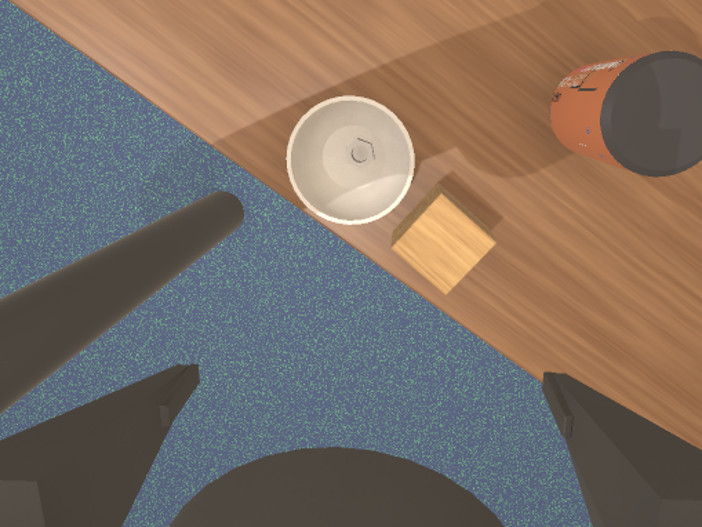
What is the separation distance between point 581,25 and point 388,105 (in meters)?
0.148

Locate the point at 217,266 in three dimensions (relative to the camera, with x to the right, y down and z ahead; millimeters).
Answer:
(-283, 6, 1244)

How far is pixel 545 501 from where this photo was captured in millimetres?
1332

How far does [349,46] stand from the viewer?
1.350 feet

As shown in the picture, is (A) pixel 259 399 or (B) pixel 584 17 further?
(A) pixel 259 399

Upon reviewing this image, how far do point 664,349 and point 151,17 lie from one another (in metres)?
0.469

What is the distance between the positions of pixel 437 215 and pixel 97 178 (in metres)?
1.020

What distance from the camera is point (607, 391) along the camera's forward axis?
468 mm

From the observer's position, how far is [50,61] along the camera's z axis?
1154 mm

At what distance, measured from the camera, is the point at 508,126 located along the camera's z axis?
416 mm

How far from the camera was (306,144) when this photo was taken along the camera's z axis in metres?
0.421

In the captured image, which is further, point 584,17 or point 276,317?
point 276,317

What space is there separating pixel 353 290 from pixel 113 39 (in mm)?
853

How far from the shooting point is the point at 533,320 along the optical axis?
1.500 feet

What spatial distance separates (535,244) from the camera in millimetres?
439

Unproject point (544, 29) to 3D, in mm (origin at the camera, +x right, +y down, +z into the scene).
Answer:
(137, -166, 395)
